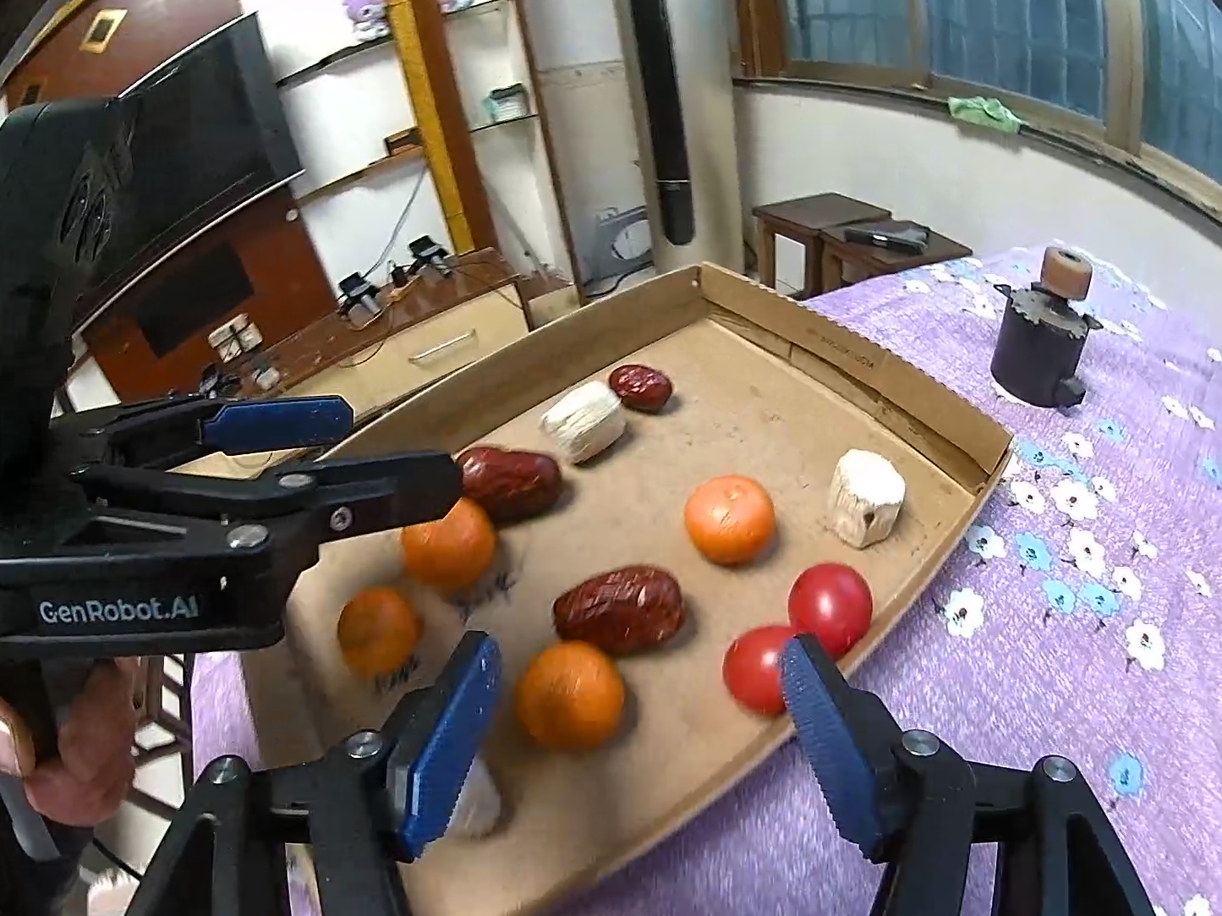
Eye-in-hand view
Width-wise, the wrinkled red date at pixel [621, 611] comes in at 1 inch.
When the dark date at pixel [513, 485] and the orange at pixel [570, 691] are compared by camera distance, the farther is the dark date.
Between the dark date at pixel [513, 485] and the wrinkled red date at pixel [621, 611], the distance is 3 inches.
The wrinkled red date at pixel [621, 611] is at a depth of 6 inches.
